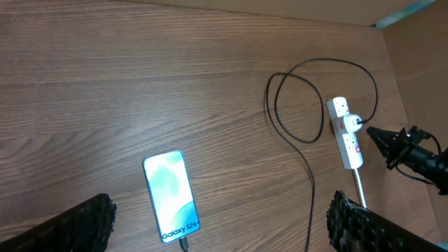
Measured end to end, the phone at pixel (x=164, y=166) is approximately 16 cm.
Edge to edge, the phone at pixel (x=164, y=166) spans 7 cm.
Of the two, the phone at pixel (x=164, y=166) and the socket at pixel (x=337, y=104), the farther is the socket.
